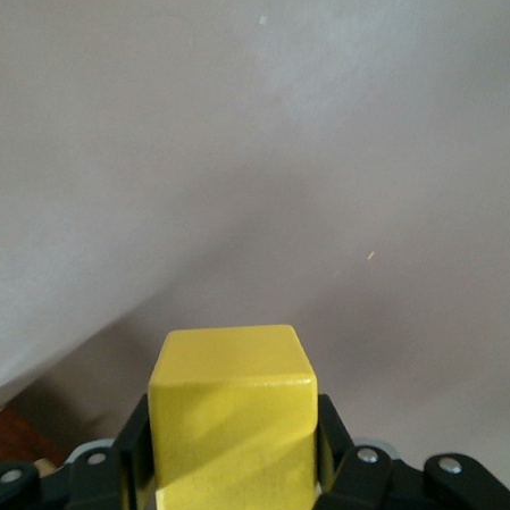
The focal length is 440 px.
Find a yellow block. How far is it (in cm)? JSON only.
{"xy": [232, 393], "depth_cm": 12.4}
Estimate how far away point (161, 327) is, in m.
0.539
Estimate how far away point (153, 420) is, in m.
0.126
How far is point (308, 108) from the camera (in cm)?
46.3
